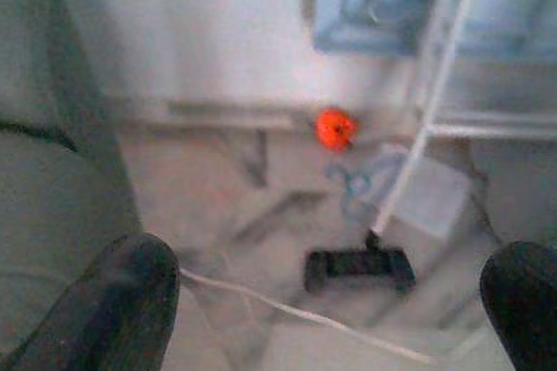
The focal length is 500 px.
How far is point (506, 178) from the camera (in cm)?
101.1
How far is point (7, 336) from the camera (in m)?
0.430
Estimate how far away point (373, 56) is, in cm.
101.4
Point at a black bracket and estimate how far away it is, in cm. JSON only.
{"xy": [358, 268], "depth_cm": 93.7}
